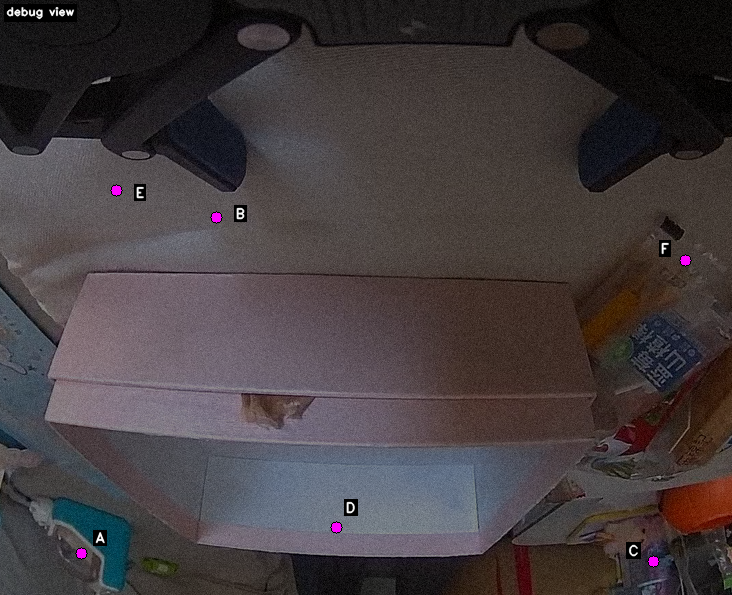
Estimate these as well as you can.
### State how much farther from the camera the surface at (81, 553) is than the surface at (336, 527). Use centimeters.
Roughly 48.7 centimeters farther from the camera.

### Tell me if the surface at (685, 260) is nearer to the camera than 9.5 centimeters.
No

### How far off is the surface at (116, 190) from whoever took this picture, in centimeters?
Approximately 16.1 centimeters.

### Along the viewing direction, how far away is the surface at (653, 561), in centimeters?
252.3 centimeters from the camera.

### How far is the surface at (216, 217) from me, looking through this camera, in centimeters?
I'd say 17.3 centimeters.

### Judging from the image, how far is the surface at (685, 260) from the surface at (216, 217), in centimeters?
17.9 centimeters

